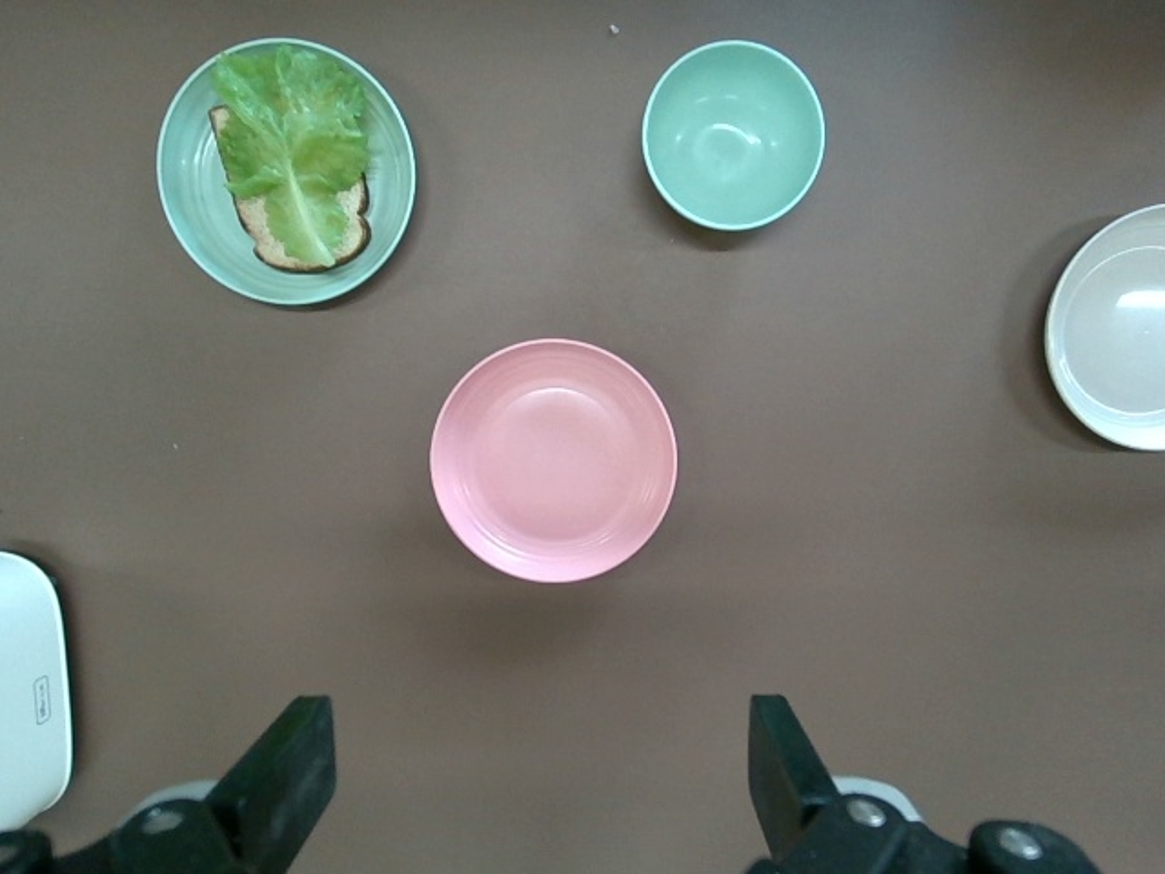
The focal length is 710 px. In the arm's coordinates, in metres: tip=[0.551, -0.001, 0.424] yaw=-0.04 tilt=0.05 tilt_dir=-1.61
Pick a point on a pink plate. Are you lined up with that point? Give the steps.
Pink plate: pixel (556, 461)
Spot straight below the gripper: (576, 449)
Gap right in the picture ~ -0.017 m
Gap up in the picture ~ -0.010 m
Picture right, in the arm's axes = (cos(yaw), sin(yaw)) = (cos(-0.04), sin(-0.04)) = (0.999, -0.040)
Picture up, in the arm's axes = (-sin(yaw), cos(yaw)) = (0.040, 0.999)
Move = gap right * picture right + gap up * picture up = -0.017 * (0.999, -0.040) + (-0.010) * (0.040, 0.999) = (-0.017, -0.009) m
New position = tip + move = (0.551, -0.001) + (-0.017, -0.009) = (0.534, -0.010) m
Length of the move = sqrt((-0.017)**2 + (-0.009)**2) = 0.019 m
Lined up (within 0.02 m)? 0.019 < 0.02, so yes
